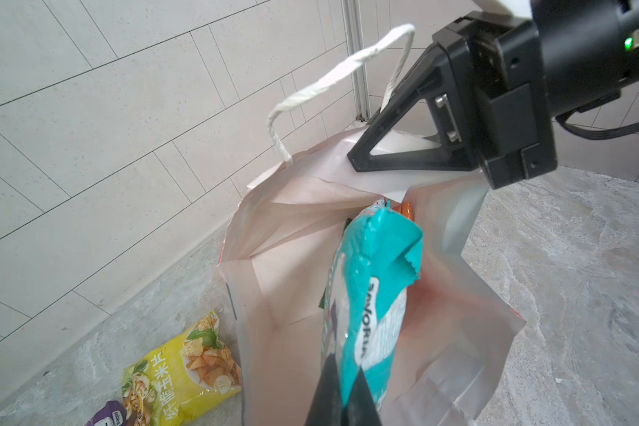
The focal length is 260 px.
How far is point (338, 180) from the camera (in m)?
0.19
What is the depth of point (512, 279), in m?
0.39
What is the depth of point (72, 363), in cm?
44.8
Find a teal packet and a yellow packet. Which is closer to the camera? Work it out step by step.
Teal packet: at (367, 316), depth ≈ 8.1 cm
Yellow packet: at (184, 378), depth ≈ 35.3 cm
Comparison: 8.1 < 35.3
Answer: teal packet
